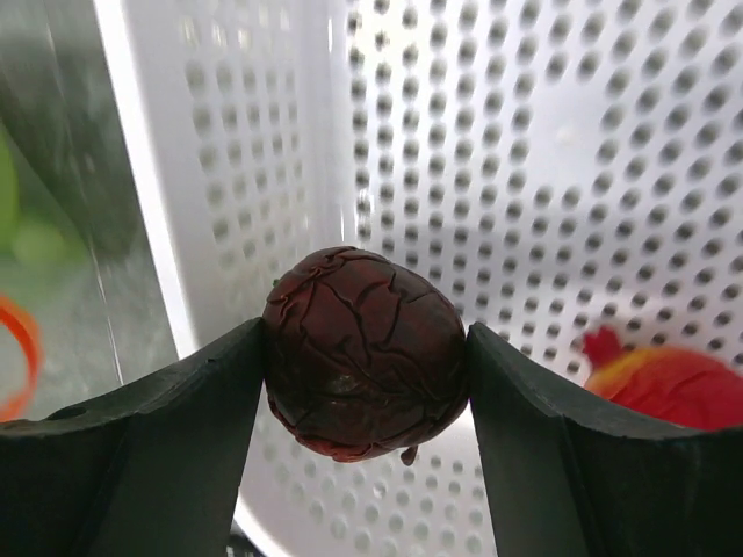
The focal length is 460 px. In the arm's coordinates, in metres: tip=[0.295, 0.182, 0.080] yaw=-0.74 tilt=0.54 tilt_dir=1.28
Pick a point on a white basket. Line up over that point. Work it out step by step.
White basket: at (581, 174)
Going straight down, the gripper lands at: (363, 332)
Offset right in the picture ≈ 0.068 m
Offset up in the picture ≈ 0.042 m
Picture right, in the arm's axes = (cos(yaw), sin(yaw)) = (cos(-0.74), sin(-0.74)) = (0.738, -0.674)
Picture up, in the arm's axes = (-sin(yaw), cos(yaw)) = (0.674, 0.738)
Move = offset right · picture right + offset up · picture up = 0.068 · (0.738, -0.674) + 0.042 · (0.674, 0.738) = (0.078, -0.015) m
New position = tip + move = (0.295, 0.182) + (0.078, -0.015) = (0.373, 0.167) m
Length of the move = √(0.078² + (-0.015)²) = 0.079 m
Lined up already (within 0.02 m)? 0.079 ≥ 0.02, so no
